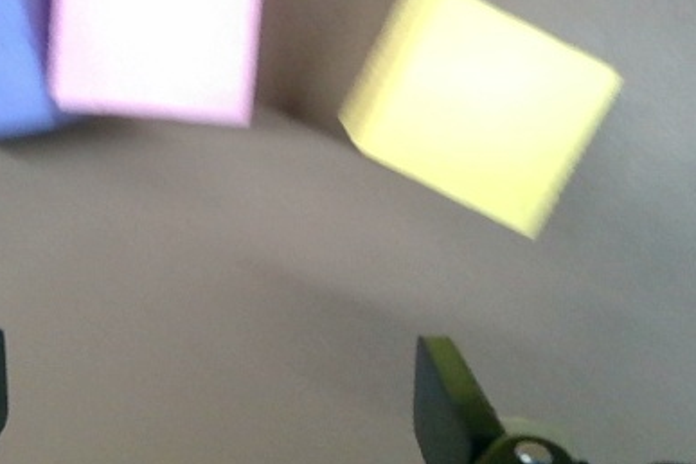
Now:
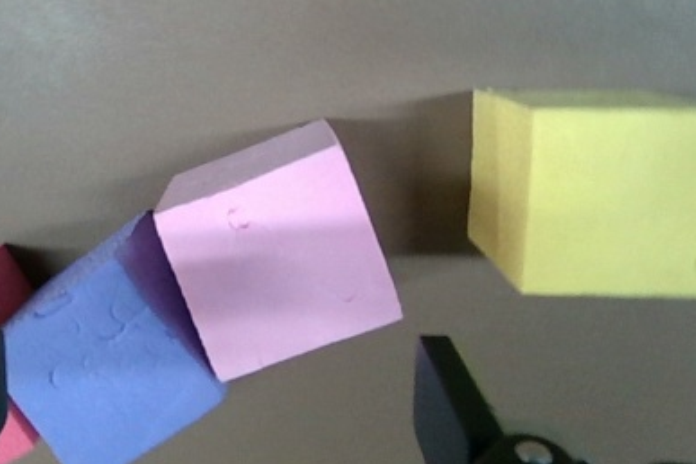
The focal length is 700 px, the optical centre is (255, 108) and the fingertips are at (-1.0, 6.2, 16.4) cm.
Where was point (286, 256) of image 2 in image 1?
[167, 16]
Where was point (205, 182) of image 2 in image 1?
out of view
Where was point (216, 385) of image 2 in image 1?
[46, 101]
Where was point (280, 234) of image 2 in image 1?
out of view
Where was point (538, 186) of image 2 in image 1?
[410, 50]
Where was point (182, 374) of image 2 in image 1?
[19, 76]
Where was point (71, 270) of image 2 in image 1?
out of view
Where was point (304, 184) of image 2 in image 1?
out of view
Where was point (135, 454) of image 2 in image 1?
out of view
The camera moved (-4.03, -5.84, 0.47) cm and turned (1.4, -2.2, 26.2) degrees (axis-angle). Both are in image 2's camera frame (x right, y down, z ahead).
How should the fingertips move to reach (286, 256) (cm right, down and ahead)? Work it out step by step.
In image 1: (167, 16)
Lens distortion: small
With the camera's turn undone = (167, 16) rotated by (-1.4, 2.2, -26.2) degrees = (166, 75)
Parallax in y = 75 - 256 = -181 px
Pixels from centre = 75 - 108 = -33 px
Depth = (focal length × move down - pixels from centre × move ahead) / parallax = (700 × (-5.84) - (-33) × 0.47) / (-181) = (-4088 - (-15.51)) / (-181) = -4072.49 / (-181) = 22.5 cm
Right of the camera = (x - centre x) × depth / focal length = (286 - 255) × 22.5 / 700 = 1.0 cm
Down from the camera = (y - centre y) × depth / focal length = (256 - 108) × 22.5 / 700 = 4.8 cm
From the fingertips = (right, down, depth) - fingertips = (1.0, 4.8, 22.5) - (-1.0, 6.2, 16.4) = (2.0, -1.4, 6.1) cm
If I closed now, would that point be between the fingertips? no
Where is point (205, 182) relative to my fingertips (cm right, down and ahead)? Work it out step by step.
In image 1: out of view, so can't triangulate
Estimated depth ≈ 23.9 cm
Right of the camera = (x - centre x) × depth / focal length = (205 - 255) × 23.9 / 700 = -1.7 cm
Down from the camera = (y - centre y) × depth / focal length = (182 - 108) × 23.9 / 700 = 2.5 cm
From the fingertips = (right, down, depth) - fingertips = (-1.7, 2.5, 23.9) - (-1.0, 6.2, 16.4) = (-0.7, -3.7, 7.5) cm
If I closed now, would that point be between the fingertips? no
